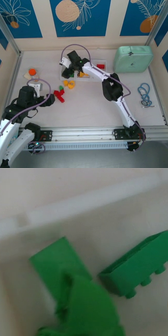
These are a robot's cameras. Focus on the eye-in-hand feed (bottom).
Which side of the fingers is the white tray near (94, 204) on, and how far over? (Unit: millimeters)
Just about 14 mm right.
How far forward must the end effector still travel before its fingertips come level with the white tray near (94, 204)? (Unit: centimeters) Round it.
It's 4 cm.
